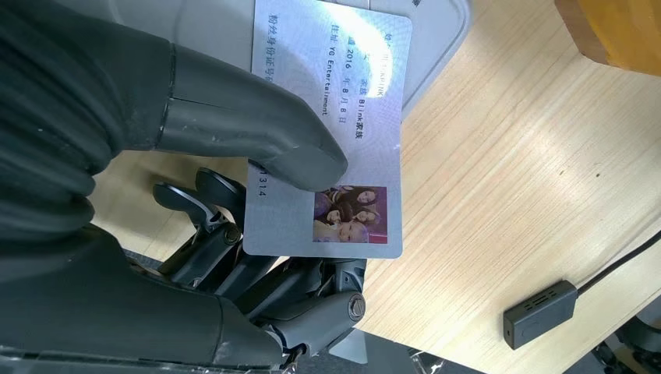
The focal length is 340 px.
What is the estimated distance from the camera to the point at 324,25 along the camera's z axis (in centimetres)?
14.3

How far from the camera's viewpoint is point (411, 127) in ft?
0.671

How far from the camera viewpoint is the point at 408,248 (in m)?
0.249

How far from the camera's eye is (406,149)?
210mm

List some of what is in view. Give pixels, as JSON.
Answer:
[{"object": "pale card", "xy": [347, 102]}]
